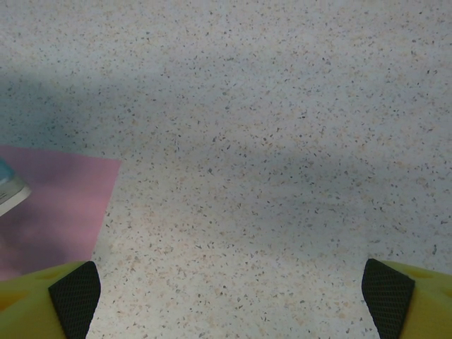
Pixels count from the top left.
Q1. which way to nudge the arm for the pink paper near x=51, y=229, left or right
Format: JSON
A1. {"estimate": "left"}

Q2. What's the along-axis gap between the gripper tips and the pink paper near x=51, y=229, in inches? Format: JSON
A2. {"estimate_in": 5.2}

